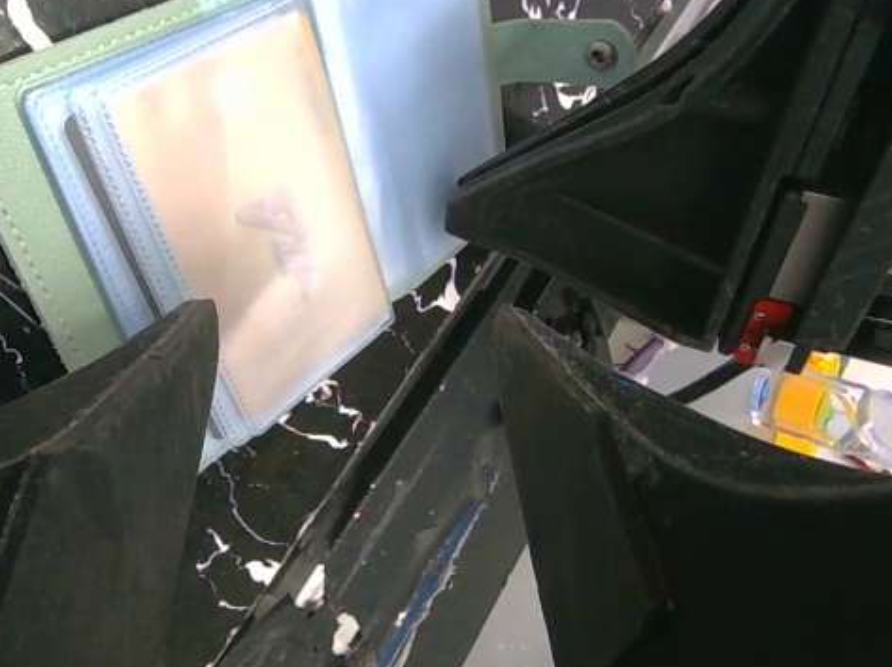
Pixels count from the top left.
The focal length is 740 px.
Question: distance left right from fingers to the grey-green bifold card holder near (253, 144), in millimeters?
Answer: left: 23mm

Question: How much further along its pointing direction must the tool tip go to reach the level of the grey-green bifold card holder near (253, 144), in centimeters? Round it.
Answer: 4cm

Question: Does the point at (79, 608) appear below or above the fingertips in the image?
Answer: below

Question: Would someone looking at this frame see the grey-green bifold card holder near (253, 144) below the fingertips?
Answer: no

